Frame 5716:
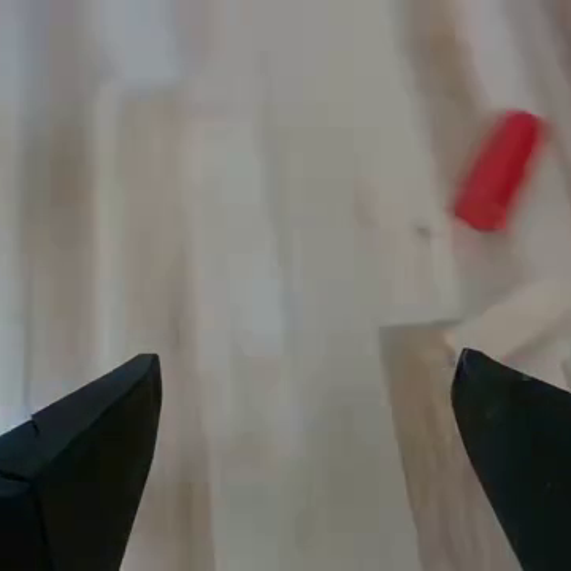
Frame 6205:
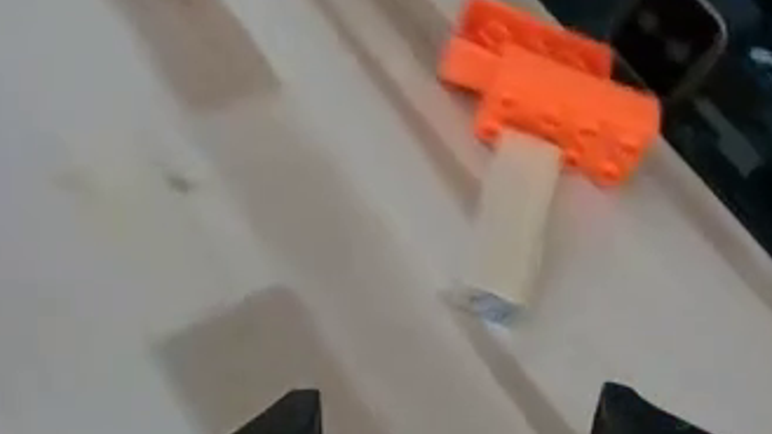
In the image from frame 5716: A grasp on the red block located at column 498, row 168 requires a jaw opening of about 2.6 cm.
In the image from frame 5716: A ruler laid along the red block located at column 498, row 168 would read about 6.7 cm.
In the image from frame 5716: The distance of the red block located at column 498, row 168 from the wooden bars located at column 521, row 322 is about 7.9 cm.
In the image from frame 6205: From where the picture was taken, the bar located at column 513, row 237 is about 26.9 cm away.
